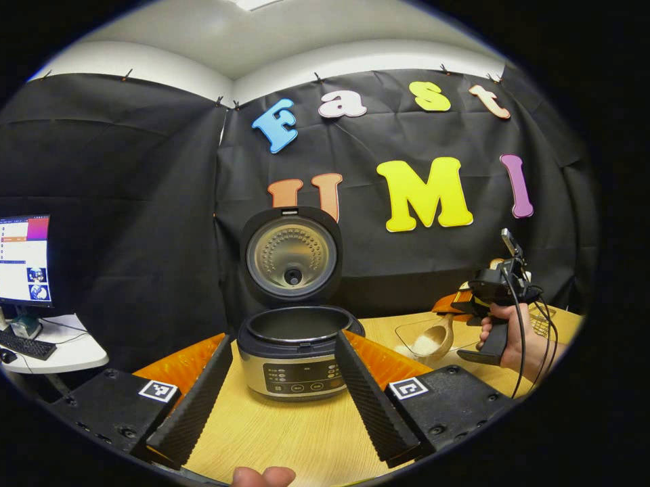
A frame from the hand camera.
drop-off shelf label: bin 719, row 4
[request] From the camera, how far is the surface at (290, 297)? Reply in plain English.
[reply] The distance between the camera and the surface at (290, 297) comes out to 462 millimetres.
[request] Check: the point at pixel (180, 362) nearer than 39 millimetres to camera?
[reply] No.
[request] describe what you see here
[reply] a fisheye view past two gripper jaws shows an open rice cooker on a wooden table, with a hand holding a device on the right, a monitor on the left and colorful letters on a black backdrop.
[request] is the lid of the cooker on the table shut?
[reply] no, it's open
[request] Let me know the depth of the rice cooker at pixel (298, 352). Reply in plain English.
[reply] From the lens, the rice cooker at pixel (298, 352) is about 251 millimetres away.
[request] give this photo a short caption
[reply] open rice cooker in front of a gripper
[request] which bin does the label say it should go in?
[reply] bin 719
